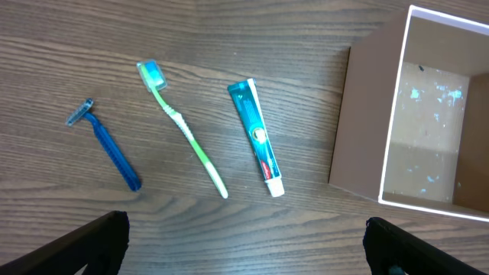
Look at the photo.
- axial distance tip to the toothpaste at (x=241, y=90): 0.227 meters
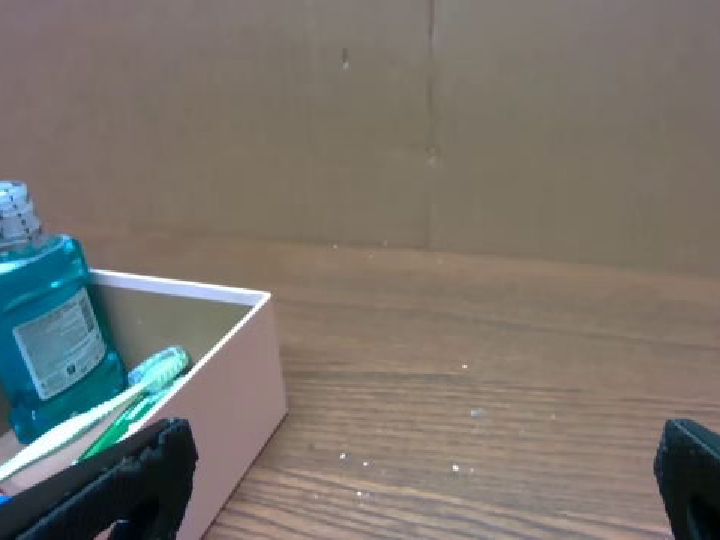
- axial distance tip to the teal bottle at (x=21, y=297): 0.182 meters
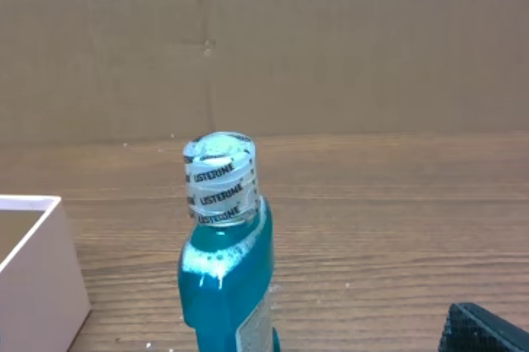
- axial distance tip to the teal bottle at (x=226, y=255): 0.089 meters
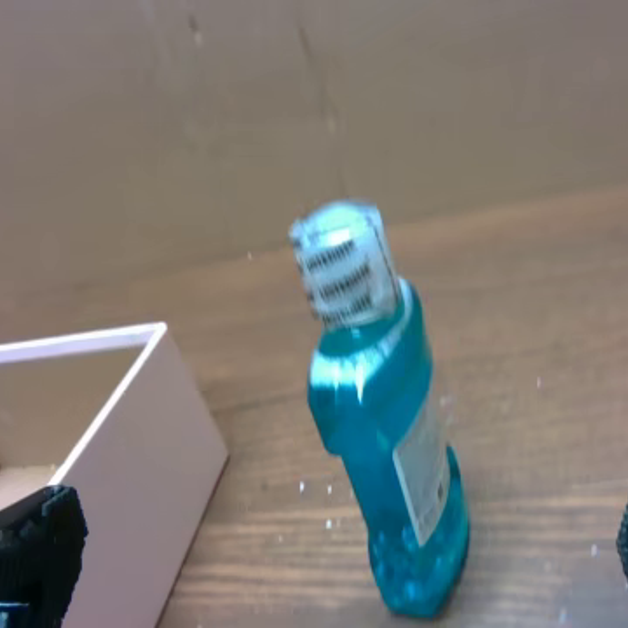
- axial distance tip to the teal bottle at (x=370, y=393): 0.084 meters
